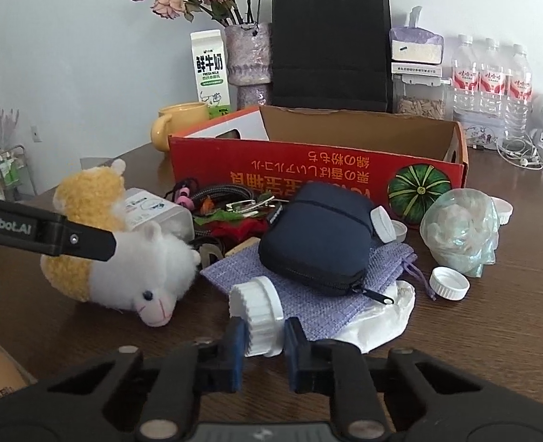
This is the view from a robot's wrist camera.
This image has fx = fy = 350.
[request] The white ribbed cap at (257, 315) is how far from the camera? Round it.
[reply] Roughly 14 centimeters.
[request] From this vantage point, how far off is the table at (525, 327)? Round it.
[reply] I'd estimate 19 centimeters.
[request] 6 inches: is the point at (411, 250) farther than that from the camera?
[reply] yes
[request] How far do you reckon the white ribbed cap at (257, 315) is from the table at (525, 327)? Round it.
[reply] approx 19 centimeters
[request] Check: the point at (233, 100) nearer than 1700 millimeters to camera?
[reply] yes
